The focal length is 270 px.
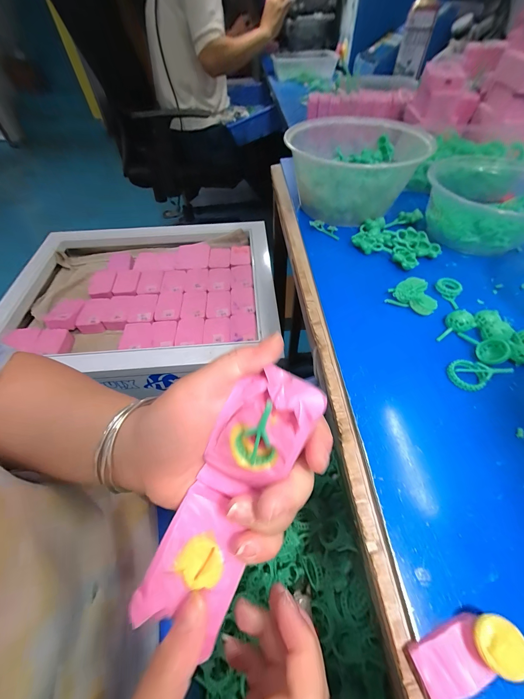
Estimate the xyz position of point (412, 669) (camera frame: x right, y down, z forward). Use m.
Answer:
(0.069, 0.147, 0.123)

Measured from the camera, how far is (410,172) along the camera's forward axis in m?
0.288

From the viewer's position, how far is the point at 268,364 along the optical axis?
140 millimetres

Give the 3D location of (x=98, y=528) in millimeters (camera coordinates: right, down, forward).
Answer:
(-131, 143, 215)

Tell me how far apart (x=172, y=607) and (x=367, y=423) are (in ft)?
0.502

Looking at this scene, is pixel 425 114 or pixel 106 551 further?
pixel 425 114

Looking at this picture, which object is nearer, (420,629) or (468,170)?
(420,629)

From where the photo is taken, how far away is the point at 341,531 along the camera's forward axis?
237mm

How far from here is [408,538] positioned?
0.489 feet

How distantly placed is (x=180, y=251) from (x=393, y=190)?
457mm

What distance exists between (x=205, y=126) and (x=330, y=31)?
1.827ft

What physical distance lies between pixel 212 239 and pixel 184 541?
625 millimetres

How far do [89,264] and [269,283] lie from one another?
16.51 inches

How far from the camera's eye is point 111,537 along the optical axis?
0.736 feet

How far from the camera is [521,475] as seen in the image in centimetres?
16.7

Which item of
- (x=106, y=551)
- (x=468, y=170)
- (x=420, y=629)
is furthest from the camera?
(x=468, y=170)

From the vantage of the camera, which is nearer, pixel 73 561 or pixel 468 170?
pixel 73 561

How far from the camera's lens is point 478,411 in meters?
0.193

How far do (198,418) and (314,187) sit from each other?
1.045 ft

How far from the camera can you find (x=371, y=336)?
242 millimetres

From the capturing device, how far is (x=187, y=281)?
1.797ft

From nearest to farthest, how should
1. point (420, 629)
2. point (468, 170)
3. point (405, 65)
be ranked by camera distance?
point (420, 629)
point (468, 170)
point (405, 65)

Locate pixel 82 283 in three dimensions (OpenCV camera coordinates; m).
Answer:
(-0.382, -0.140, 0.571)
